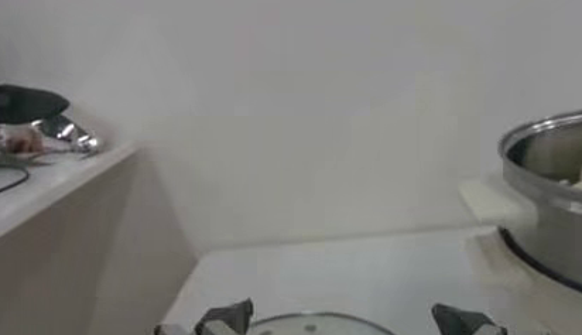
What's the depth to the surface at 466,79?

666 millimetres

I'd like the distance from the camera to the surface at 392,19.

660 millimetres

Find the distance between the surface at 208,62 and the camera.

719 millimetres

